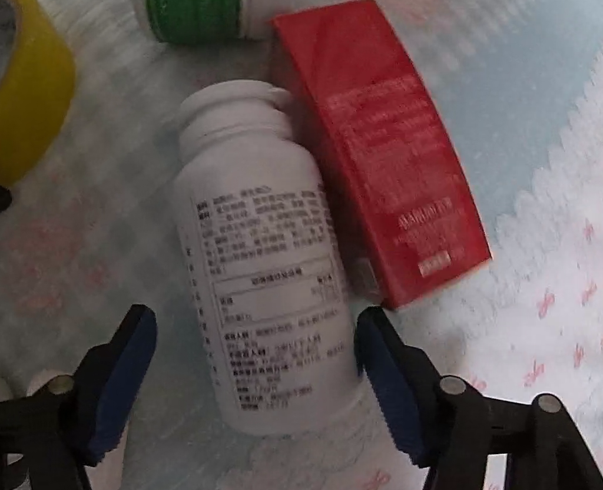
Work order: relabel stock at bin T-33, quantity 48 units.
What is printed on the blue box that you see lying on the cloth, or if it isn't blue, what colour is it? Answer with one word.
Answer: Red
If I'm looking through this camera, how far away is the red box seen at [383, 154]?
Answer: ~9.4 cm
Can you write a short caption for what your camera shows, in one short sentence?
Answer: A white bottle with a printed label lies between gripper fingers on a patterned cloth.
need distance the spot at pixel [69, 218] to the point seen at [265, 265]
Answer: ~8.0 cm
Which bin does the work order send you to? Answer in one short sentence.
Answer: The work order sends me to bin T-33.
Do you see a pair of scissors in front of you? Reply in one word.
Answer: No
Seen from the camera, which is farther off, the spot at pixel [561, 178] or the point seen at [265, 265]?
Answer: the spot at pixel [561, 178]
